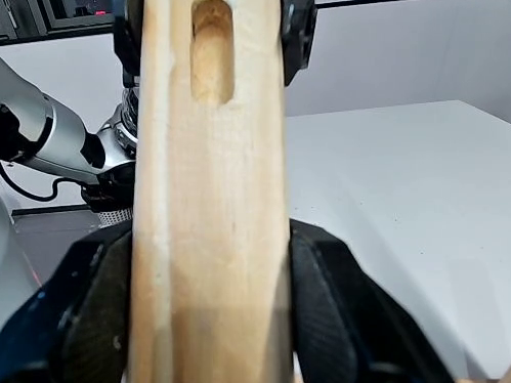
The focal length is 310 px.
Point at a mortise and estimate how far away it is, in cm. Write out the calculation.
Location: (212, 42)
Endpoints: (190, 51), (233, 51)
Size in the image = 233 − 190 = 43 px
Real size ≈ 1.3 cm
Depth = focal length × real size / size in the image = 310 × 1.3 / 43 = 9.4 cm
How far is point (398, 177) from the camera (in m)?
0.54
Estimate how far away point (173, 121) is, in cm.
8.6
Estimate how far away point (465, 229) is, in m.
0.43
